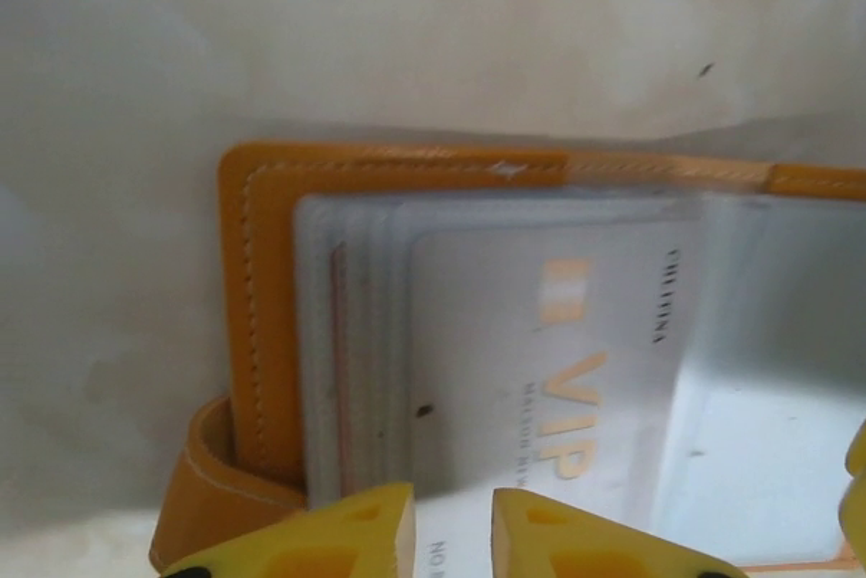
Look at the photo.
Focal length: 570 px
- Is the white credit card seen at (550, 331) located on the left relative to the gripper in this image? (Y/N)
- N.
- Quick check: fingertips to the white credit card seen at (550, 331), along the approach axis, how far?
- 0.018 meters.
